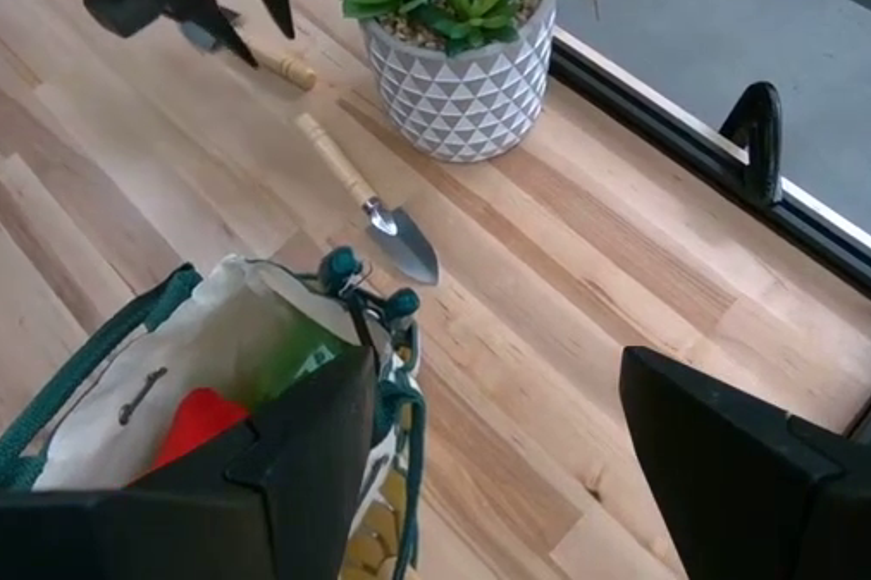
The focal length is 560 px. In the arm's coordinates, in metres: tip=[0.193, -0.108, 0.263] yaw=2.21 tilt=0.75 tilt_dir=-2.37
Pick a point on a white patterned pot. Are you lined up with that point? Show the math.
White patterned pot: at (465, 98)
Spot straight below the gripper: (524, 456)
Error right in the image: about -0.026 m
Error up in the image: about 0.213 m
Image right, in the arm's axes = (cos(yaw), sin(yaw)) = (cos(2.21), sin(2.21)) = (-0.597, 0.803)
Image up, in the arm's axes = (-sin(yaw), cos(yaw)) = (-0.803, -0.597)
Move = error right * image right + error up * image up = -0.026 * (-0.597, 0.803) + 0.213 * (-0.803, -0.597) = (-0.156, -0.148) m
New position = tip + move = (0.193, -0.108) + (-0.156, -0.148) = (0.037, -0.256) m
Length of the move = sqrt((-0.156)^2 + (-0.148)^2) = 0.215 m
Lined up (within 0.02 m)? 0.215 >= 0.02, so no
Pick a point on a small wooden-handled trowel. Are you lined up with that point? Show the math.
Small wooden-handled trowel: at (396, 234)
Spot straight below the gripper: (524, 456)
Error right in the image: about -0.089 m
Error up in the image: about 0.161 m
Image right, in the arm's axes = (cos(yaw), sin(yaw)) = (cos(2.21), sin(2.21)) = (-0.597, 0.803)
Image up, in the arm's axes = (-sin(yaw), cos(yaw)) = (-0.803, -0.597)
Move = error right * image right + error up * image up = -0.089 * (-0.597, 0.803) + 0.161 * (-0.803, -0.597) = (-0.076, -0.168) m
New position = tip + move = (0.193, -0.108) + (-0.076, -0.168) = (0.117, -0.276) m
Length of the move = sqrt((-0.076)^2 + (-0.168)^2) = 0.184 m
Lined up (within 0.02 m)? 0.184 >= 0.02, so no
